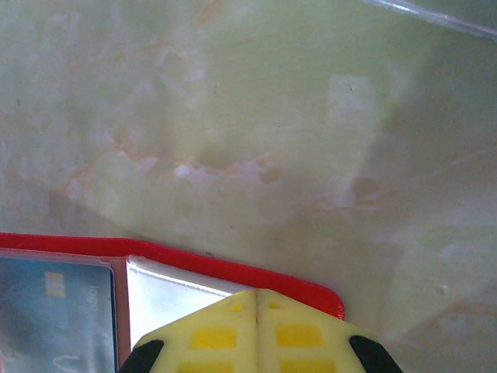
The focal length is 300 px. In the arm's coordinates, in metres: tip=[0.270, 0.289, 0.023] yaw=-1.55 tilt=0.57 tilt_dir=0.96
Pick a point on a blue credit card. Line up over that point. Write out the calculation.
Blue credit card: pixel (57, 315)
Where the gripper would land: (268, 293)
Gap right in the image ≈ -0.091 m
Gap up in the image ≈ -0.021 m
Image right, in the arm's axes = (cos(yaw), sin(yaw)) = (cos(-1.55), sin(-1.55)) = (0.021, -1.000)
Image up, in the arm's axes = (-sin(yaw), cos(yaw)) = (1.000, 0.021)
Move = gap right · image right + gap up · image up = -0.091 · (0.021, -1.000) + (-0.021) · (1.000, 0.021) = (-0.023, 0.091) m
Goal = tip + move = (0.270, 0.289) + (-0.023, 0.091) = (0.247, 0.380) m
Length of the move = √((-0.023)² + 0.091²) = 0.094 m
Lined up before moving (within 0.02 m)? 0.094 ≥ 0.02, so no
